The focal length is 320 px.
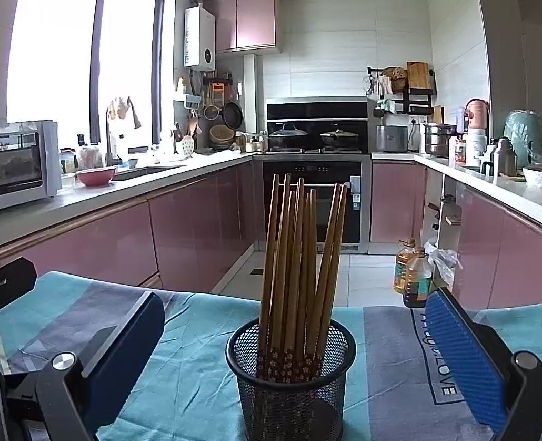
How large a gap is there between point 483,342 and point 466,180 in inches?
50.72

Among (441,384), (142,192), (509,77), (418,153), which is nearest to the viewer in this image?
(441,384)

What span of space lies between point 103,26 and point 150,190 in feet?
4.246

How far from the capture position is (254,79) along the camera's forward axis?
2774mm

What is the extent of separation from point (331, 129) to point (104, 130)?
5.779 ft

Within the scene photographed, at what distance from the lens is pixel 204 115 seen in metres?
2.717

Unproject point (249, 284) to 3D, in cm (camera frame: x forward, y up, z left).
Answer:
(209.1, -42.0, 14.5)

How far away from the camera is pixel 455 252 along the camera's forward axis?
1.492m

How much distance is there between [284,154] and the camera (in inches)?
95.02

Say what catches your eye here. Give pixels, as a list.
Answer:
- black mesh cup (291, 393)

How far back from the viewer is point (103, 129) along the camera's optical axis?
5.668 feet

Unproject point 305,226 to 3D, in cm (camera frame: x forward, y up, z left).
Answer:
(26.6, -0.5, -2.8)

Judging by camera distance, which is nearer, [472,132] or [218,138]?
[472,132]

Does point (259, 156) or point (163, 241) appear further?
point (259, 156)

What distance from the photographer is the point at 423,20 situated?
7.588 feet

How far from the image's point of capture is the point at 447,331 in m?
0.091

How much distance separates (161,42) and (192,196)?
149.0 cm

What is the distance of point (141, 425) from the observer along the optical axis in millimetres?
233
